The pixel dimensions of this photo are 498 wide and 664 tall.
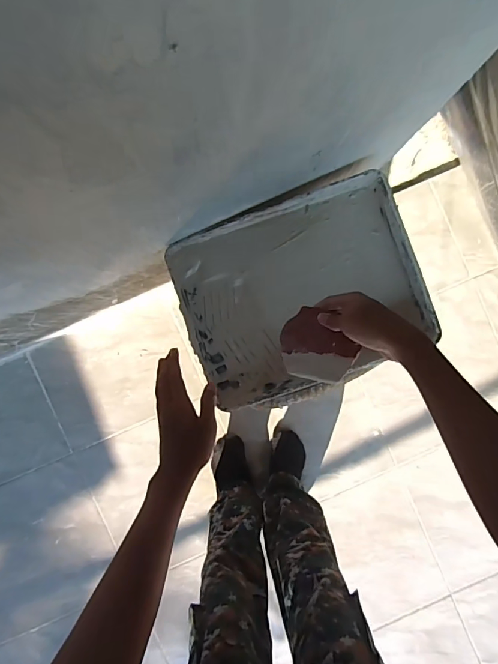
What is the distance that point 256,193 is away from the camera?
569 mm

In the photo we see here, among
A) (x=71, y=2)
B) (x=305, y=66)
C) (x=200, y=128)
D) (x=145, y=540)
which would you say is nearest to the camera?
(x=71, y=2)

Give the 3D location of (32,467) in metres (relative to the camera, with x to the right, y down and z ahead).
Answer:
(-0.590, 0.370, 1.118)

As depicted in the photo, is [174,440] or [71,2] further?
[174,440]

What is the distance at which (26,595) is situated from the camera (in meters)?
1.108

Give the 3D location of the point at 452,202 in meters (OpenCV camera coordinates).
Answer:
(0.563, -0.359, 1.136)

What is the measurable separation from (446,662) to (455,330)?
946mm

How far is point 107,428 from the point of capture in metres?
1.118

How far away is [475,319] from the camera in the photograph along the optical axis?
1116mm

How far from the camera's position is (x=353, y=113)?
42.3 cm

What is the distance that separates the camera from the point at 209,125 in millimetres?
320

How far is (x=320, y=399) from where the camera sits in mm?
1109

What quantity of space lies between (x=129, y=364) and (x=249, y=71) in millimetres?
943

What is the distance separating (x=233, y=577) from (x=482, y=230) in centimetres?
104.3

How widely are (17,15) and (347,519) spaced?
1233 millimetres

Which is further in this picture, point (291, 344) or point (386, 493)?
point (386, 493)

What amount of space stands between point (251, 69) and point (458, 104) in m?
0.957

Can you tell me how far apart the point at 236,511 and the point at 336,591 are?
318mm

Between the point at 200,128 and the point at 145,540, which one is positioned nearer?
the point at 200,128

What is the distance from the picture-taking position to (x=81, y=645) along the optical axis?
1.170ft

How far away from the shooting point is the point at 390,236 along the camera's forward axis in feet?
2.075

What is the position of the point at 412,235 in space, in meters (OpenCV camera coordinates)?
(0.443, -0.262, 1.112)

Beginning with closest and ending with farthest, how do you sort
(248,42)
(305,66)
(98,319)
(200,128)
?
(248,42)
(305,66)
(200,128)
(98,319)
